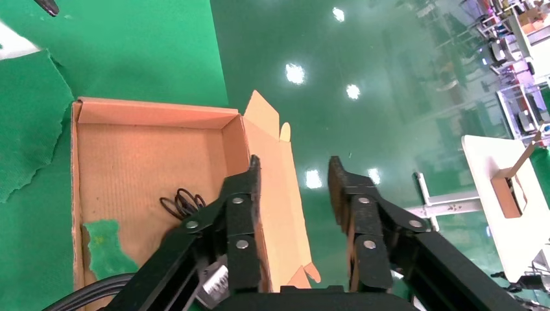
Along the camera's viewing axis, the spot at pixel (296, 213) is 0.472 m out.
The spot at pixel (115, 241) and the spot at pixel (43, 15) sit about 0.250 m from each other.
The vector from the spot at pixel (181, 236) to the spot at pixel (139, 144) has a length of 0.259 m.
